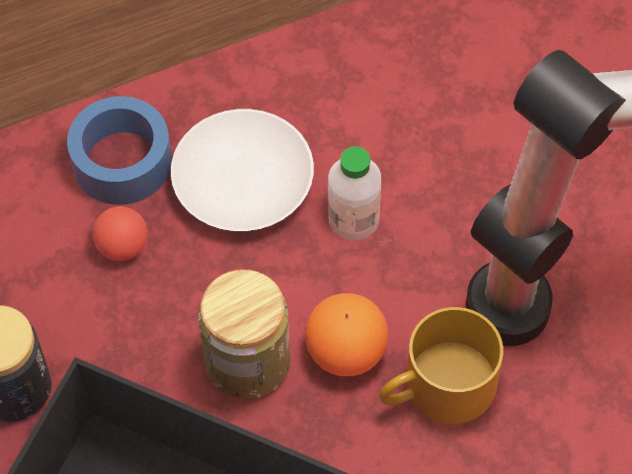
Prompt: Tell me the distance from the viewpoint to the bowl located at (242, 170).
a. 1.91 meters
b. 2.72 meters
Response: a

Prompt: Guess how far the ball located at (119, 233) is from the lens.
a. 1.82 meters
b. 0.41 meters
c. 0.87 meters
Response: a

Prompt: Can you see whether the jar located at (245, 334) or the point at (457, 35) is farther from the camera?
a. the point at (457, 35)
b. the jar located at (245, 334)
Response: a

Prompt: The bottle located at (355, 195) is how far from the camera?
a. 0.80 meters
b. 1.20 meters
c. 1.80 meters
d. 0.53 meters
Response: c

